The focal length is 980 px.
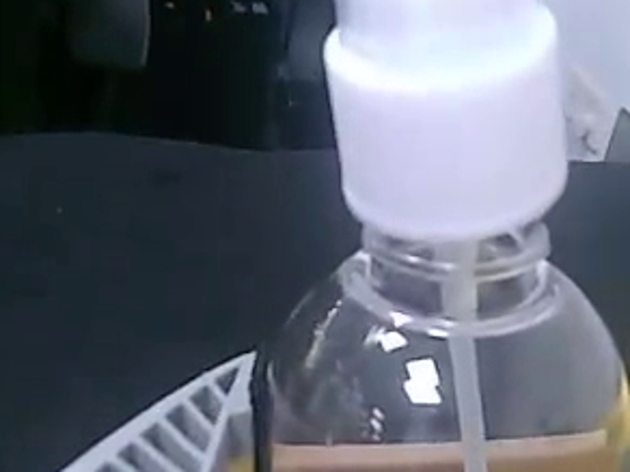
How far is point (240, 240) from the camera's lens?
0.319 meters

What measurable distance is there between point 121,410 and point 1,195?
108 millimetres

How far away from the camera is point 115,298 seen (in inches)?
11.21

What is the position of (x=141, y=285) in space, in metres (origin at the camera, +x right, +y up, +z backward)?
(-0.051, -0.014, -0.291)

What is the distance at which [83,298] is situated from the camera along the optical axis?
0.928 feet

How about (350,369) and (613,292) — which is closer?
(350,369)

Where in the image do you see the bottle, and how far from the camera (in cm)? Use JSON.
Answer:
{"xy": [447, 378], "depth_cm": 10.5}

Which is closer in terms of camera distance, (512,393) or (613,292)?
(512,393)

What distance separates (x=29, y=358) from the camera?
258 mm

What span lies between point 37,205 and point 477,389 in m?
0.242

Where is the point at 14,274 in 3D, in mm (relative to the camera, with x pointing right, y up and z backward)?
(-86, -11, -288)

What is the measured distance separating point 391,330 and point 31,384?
0.165m

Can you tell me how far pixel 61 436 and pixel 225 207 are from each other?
115 millimetres

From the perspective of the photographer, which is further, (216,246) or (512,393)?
(216,246)

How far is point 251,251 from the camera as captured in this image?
313 mm

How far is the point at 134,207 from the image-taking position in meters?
0.326

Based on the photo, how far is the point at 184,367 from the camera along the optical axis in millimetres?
264

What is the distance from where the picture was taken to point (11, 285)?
284mm
